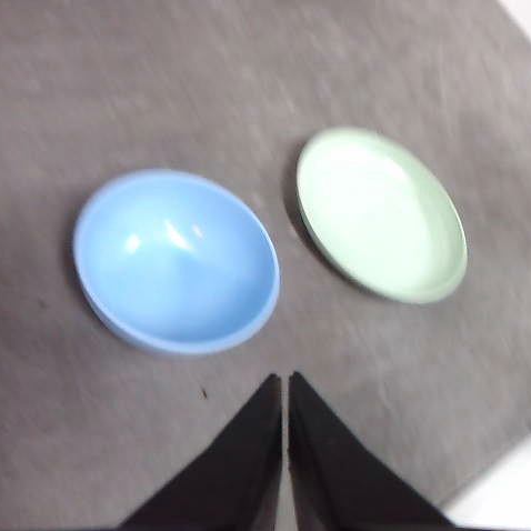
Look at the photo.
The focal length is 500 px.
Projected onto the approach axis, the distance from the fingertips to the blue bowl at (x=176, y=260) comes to 25 cm.
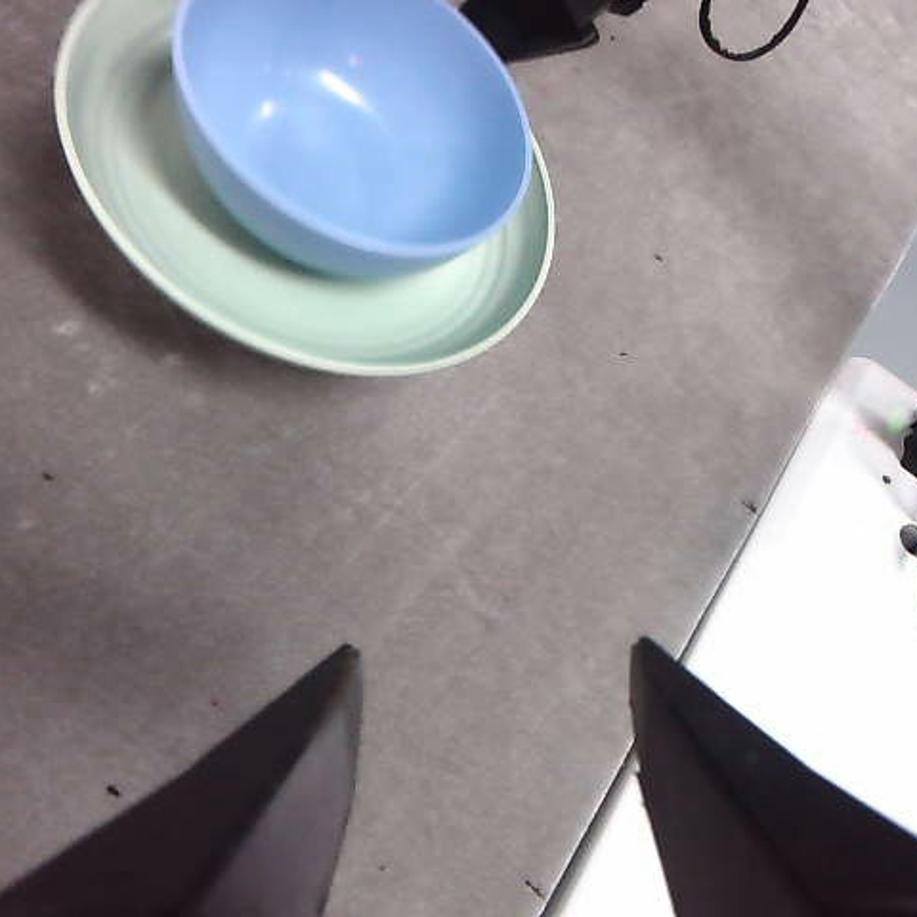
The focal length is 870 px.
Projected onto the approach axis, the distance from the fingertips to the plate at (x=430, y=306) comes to 32 cm.
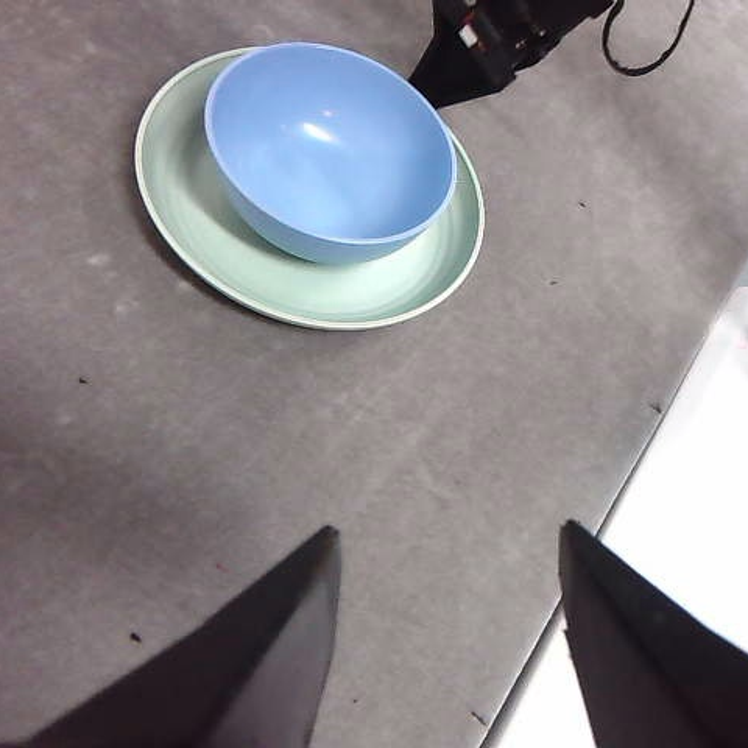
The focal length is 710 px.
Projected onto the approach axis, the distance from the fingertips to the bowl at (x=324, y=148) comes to 36 cm.
